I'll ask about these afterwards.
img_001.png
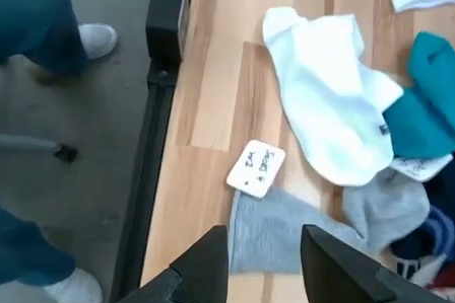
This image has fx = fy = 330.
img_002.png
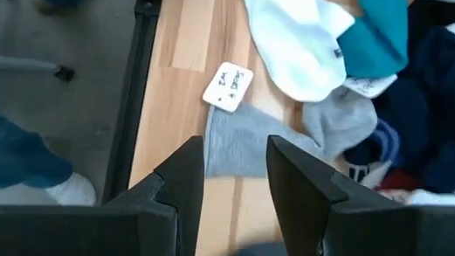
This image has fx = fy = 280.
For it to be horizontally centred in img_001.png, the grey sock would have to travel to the left.
